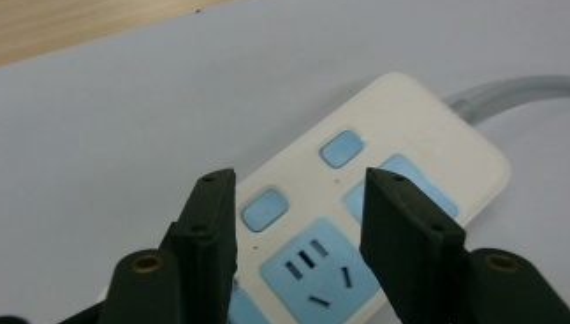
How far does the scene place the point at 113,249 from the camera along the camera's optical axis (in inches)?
6.79

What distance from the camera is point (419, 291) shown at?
75 millimetres

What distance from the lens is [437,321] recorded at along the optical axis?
2.94 inches

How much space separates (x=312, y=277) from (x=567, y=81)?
17.5 centimetres

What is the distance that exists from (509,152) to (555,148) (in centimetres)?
2.3

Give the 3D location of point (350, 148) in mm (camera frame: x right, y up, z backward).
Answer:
(27, 5, -162)

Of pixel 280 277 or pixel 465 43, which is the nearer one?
pixel 280 277

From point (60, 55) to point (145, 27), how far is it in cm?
5.2

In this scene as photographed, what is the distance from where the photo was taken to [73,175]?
188 mm

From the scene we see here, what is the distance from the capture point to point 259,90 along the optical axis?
8.28 inches

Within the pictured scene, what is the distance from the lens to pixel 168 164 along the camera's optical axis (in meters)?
0.19

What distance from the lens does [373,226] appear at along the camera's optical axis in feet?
0.31

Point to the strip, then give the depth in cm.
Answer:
[424, 138], 16.4 cm

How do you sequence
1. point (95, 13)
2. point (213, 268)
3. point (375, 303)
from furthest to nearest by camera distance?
point (95, 13), point (375, 303), point (213, 268)

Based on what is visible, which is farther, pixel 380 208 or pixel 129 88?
pixel 129 88

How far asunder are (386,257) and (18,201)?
0.592 feet

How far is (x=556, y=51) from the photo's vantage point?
22.3 cm

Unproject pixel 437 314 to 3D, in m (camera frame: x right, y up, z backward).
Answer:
(0.030, -0.030, -0.074)
